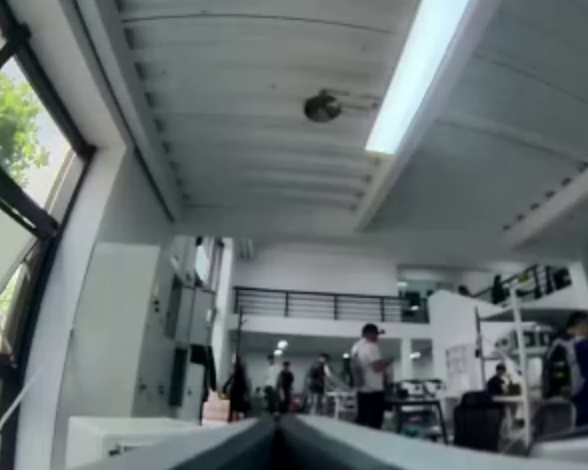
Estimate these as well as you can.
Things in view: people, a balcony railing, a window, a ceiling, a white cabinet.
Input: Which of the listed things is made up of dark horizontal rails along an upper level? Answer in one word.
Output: Railing
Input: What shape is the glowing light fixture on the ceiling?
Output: It is a long, narrow rectangle.
Input: how far away is pixel (223, 219) from the camera in this shot
(Unit: feet)
Output: approximately 9.7 feet
Input: What is the true 3D distance from pixel (427, 95) to the spot at (117, 441)? (Unit: feet)
Output: approximately 6.3 feet
Input: Tell me how far into the scene the spot at (117, 441) sits, measured from the camera. (Unit: feet)
Output: approximately 2.1 feet
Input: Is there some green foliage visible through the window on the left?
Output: Yes, green leaves can be seen through the window.
